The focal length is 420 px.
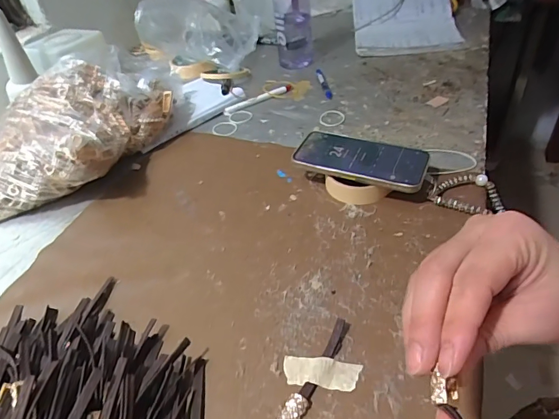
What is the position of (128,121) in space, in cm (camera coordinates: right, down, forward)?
(-22.4, -12.9, 61.3)

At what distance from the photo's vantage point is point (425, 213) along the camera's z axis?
1.546ft

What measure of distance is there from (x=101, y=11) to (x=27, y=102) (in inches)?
20.70

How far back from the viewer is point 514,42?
117.5 centimetres

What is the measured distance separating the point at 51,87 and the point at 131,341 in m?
0.410

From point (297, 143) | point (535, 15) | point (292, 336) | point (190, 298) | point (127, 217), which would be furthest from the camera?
point (535, 15)

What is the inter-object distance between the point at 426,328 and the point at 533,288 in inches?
2.44

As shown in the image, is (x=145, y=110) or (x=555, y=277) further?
(x=145, y=110)

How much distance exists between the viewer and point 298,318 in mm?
386

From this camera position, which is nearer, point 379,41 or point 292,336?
point 292,336

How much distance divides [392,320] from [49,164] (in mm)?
432

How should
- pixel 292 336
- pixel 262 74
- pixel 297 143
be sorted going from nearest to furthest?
pixel 292 336 < pixel 297 143 < pixel 262 74

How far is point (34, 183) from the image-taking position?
1.700 ft

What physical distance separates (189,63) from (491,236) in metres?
0.773

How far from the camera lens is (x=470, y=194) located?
0.492 m

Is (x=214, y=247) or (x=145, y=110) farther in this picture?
(x=145, y=110)

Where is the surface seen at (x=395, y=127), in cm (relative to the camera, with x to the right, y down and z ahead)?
(17.1, -12.1, 61.9)

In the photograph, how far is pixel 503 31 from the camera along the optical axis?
1.110 metres

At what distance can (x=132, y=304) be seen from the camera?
414mm

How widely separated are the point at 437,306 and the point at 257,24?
0.955m

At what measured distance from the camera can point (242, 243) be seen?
0.469m

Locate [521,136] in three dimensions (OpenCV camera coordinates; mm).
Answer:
(898, -272, 1552)

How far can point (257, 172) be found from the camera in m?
0.568
